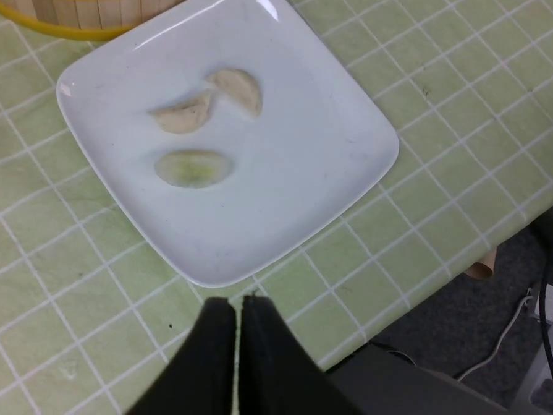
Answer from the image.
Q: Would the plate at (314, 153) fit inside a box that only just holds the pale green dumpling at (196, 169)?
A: no
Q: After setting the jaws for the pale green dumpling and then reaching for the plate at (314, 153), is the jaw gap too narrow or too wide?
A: too narrow
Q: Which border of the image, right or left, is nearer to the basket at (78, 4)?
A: left
